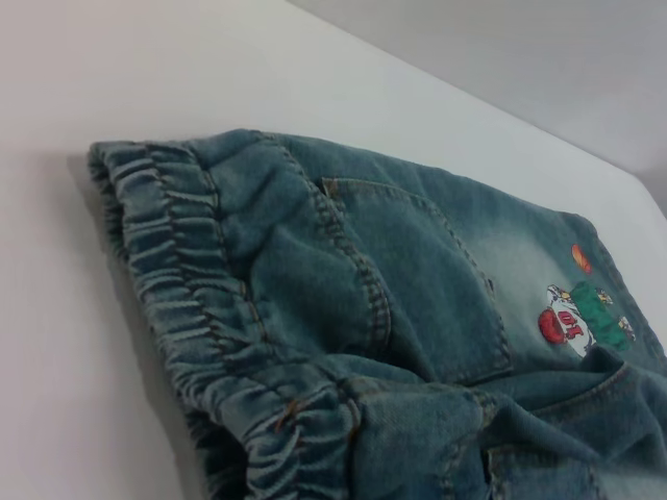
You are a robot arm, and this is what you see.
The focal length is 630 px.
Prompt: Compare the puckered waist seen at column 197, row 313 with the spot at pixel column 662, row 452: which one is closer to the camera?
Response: the puckered waist seen at column 197, row 313

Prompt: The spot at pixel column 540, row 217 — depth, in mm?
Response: ~545 millimeters

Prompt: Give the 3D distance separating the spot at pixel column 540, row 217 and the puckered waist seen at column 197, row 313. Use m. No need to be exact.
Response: ~0.39 meters

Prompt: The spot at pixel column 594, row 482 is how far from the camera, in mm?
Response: ~364 millimeters

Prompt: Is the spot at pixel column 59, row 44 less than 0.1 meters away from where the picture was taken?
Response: no

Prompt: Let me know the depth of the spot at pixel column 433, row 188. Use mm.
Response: ~438 millimeters

